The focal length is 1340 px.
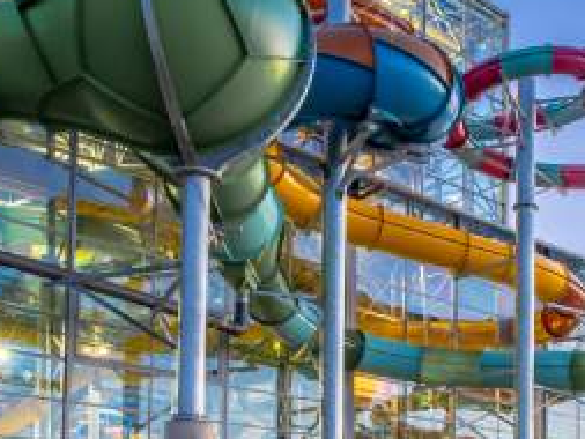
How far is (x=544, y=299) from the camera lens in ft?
127

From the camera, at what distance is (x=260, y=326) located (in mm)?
33073

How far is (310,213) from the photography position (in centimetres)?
3184

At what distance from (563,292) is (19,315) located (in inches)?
660

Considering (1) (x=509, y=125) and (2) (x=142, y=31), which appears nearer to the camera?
(2) (x=142, y=31)

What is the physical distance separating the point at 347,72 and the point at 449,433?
2152 centimetres

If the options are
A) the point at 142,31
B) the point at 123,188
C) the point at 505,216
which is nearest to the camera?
the point at 142,31

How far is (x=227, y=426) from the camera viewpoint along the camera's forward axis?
34.0m

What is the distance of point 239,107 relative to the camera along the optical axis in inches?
727

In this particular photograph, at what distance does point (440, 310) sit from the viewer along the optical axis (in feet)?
138

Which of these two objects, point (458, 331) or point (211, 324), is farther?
point (458, 331)

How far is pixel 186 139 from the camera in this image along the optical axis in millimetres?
18605

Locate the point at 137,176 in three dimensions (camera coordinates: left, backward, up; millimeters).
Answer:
(3511, -31634, 988)

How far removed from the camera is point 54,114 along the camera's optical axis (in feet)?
62.2

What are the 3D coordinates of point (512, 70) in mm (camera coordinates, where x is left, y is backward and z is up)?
(-5546, -33546, 3788)

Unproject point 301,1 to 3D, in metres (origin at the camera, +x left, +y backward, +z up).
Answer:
(-0.14, -18.88, 3.06)

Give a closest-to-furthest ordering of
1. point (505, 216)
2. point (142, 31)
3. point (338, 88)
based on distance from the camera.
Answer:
point (142, 31), point (338, 88), point (505, 216)

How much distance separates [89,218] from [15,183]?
217cm

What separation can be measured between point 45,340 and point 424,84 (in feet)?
36.3

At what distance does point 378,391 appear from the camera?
39069 millimetres

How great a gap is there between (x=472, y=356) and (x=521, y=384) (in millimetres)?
2527

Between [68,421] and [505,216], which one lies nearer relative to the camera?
[68,421]

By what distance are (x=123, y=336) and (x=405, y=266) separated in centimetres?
1194
